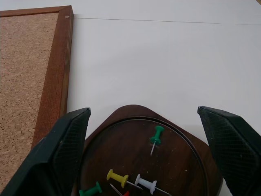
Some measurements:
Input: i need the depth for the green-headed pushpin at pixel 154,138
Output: 5.0 inches.
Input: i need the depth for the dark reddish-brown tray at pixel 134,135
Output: 5.1 inches.
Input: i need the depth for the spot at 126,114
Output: 5.4 inches.
